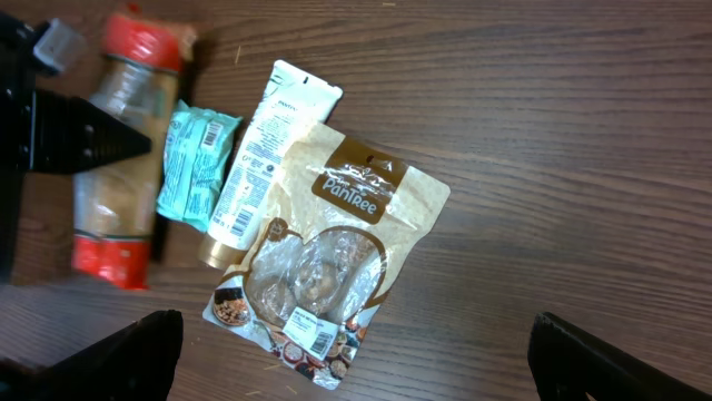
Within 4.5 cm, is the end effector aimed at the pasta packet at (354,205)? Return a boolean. false
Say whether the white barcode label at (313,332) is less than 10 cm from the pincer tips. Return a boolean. false
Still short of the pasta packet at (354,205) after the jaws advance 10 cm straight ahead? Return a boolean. true
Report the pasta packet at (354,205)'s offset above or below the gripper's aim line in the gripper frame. 7.2 cm down
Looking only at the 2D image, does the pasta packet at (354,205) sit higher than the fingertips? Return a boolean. true
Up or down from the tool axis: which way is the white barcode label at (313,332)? down
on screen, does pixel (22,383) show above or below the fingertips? below
